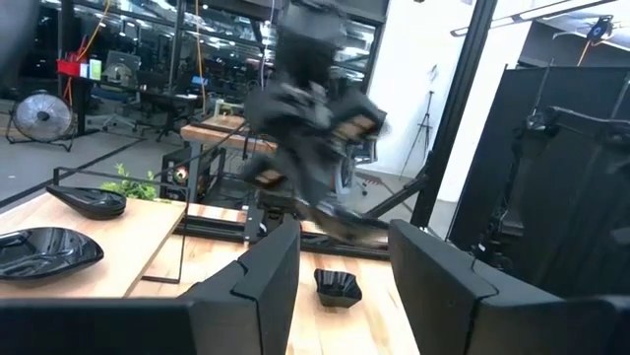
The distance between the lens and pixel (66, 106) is 3297 mm.
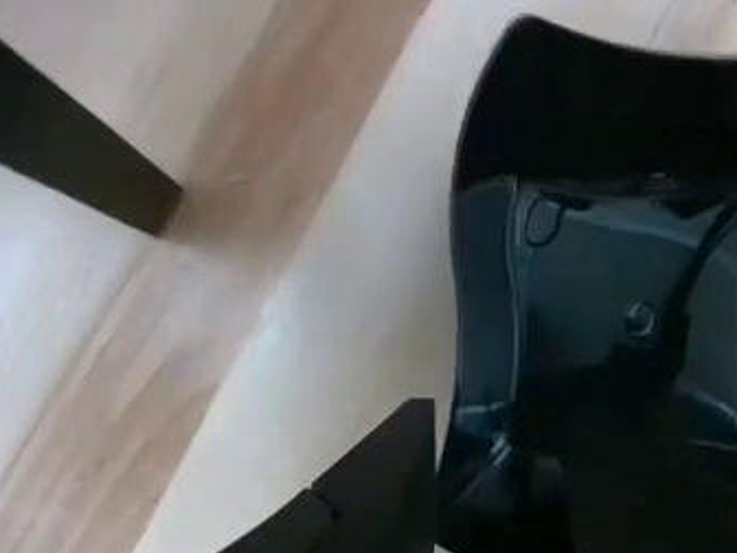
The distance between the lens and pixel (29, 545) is 138 mm.
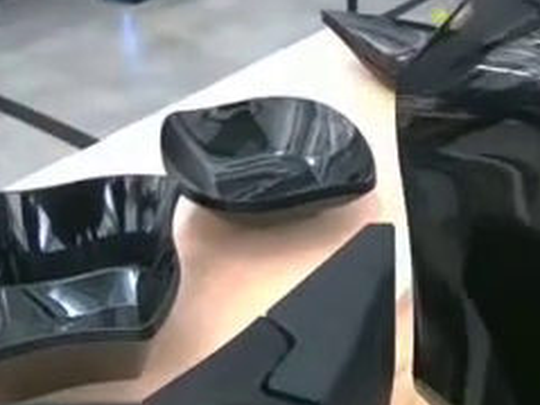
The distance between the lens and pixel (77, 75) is 2812 mm.
